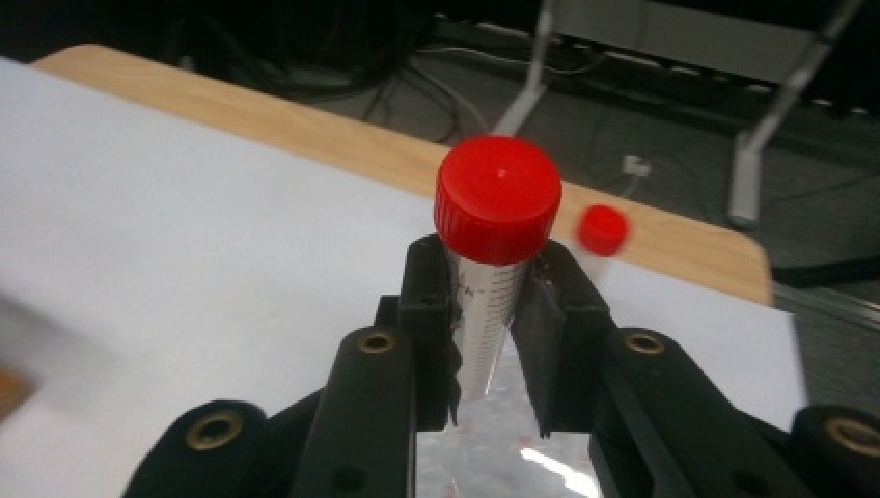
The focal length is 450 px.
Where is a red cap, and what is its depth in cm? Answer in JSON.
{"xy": [602, 229], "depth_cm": 17.7}
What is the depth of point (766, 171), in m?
1.456
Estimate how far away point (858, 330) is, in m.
1.089
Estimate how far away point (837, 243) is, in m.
1.246
